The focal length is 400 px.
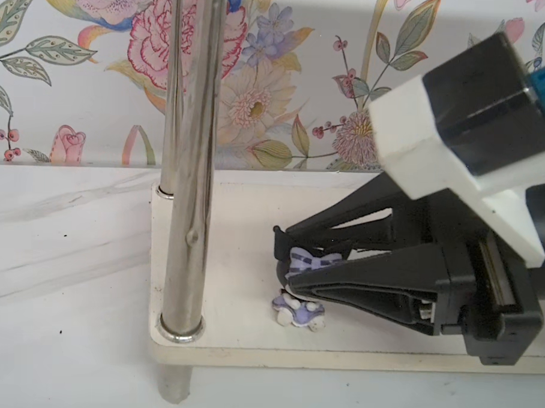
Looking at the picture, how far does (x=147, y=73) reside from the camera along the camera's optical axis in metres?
0.540

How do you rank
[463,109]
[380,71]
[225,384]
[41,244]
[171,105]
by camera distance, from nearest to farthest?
[463,109], [225,384], [171,105], [41,244], [380,71]

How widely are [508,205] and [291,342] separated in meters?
0.133

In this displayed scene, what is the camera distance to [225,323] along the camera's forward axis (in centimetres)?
26.4

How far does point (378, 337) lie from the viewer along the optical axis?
11.39 inches

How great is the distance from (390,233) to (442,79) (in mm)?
123

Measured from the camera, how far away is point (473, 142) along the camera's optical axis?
0.154 m

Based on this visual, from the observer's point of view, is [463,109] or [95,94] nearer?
[463,109]

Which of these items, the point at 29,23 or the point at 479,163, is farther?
the point at 29,23

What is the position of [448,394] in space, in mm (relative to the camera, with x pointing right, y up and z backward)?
(124, -136, -351)

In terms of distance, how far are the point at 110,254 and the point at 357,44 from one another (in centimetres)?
44.4

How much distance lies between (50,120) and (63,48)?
95 mm

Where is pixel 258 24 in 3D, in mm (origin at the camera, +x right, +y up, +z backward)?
(-26, 225, -565)

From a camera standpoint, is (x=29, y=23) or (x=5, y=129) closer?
(x=29, y=23)

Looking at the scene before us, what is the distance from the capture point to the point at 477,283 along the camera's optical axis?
21.8cm

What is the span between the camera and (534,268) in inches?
8.69

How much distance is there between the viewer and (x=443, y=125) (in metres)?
0.150

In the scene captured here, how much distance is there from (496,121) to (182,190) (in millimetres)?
122

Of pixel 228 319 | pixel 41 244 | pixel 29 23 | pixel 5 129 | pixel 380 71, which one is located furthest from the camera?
pixel 380 71

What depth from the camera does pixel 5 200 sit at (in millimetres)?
417

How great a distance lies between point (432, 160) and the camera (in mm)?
157

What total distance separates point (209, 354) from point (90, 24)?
1.425 feet

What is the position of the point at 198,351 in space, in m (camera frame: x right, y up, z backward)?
(-0.047, -0.085, -0.244)
